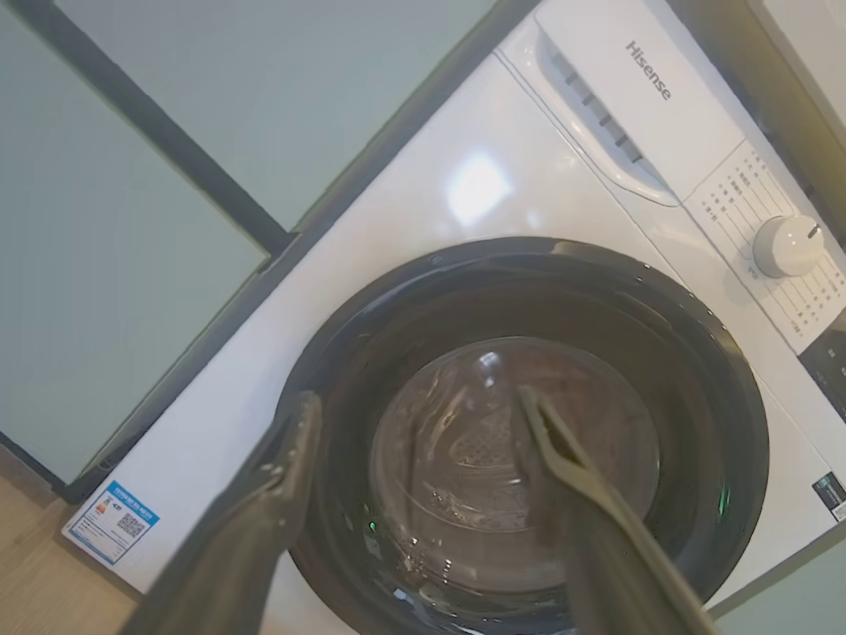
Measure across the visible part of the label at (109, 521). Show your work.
Actual size: about 6.7 cm
Edge pixels: (91, 505), (134, 543)
Size in the image = sqrt((134 - 91)^2 + (543 - 505)^2) = 57 px
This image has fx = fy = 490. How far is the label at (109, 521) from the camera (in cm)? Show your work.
Depth = focal length * actual size / size in the image = 490 * 6.7 / 57 = 57.6 cm
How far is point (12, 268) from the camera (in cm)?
46.9
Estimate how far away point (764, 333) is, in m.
0.460
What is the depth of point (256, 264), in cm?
45.3
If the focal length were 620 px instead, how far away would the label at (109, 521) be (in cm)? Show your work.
Depth = focal length * actual size / size in the image = 620 * 6.7 / 57 = 72.9 cm
